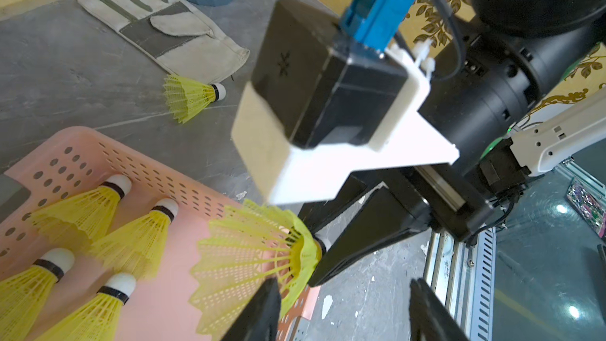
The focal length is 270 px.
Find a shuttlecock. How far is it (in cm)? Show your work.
Position in the image: (73, 222)
Opposite edges: (77, 195), (97, 239)
Span in pixels = √((97 - 77)² + (239 - 195)²) = 48 px
Real span ≈ 4.8 cm
Distance = focal length × real span / span in pixels = 270 × 4.8 / 48 = 27.0 cm
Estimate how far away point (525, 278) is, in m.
0.501
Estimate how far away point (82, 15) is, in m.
0.413
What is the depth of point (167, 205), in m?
0.311
